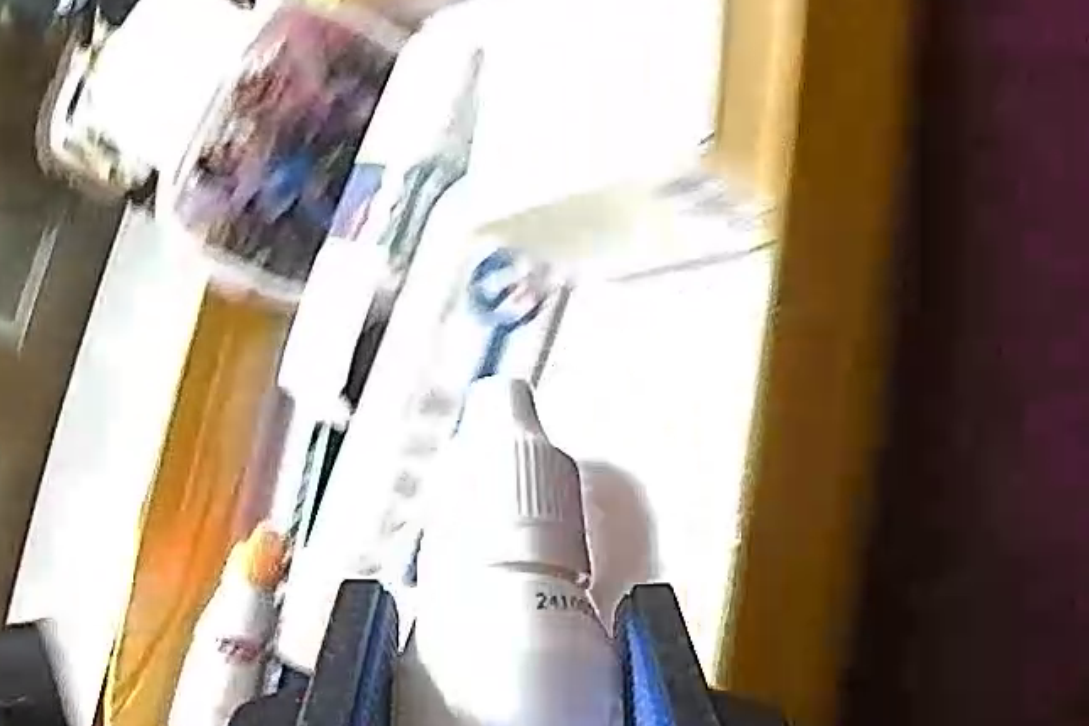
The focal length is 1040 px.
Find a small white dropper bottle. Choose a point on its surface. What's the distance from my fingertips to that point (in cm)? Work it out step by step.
Where the fingertips would meet: at (503, 629), depth: about 12.9 cm
Small white dropper bottle: at (507, 713), depth: about 10.3 cm
Ahead = object depth - fingertip depth = 10.3 - 12.9 = -2.6 cm
Right of the fingertips: about 0.0 cm
Down from the fingertips: about 0.2 cm
Distance = sqrt(ahead^2 + right^2 + down^2) = sqrt((-2.6)^2 + 0.0^2 + 0.2^2) = 2.6 cm
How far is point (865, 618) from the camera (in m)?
0.178
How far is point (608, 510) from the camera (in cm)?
23.1
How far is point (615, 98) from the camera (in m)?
0.207
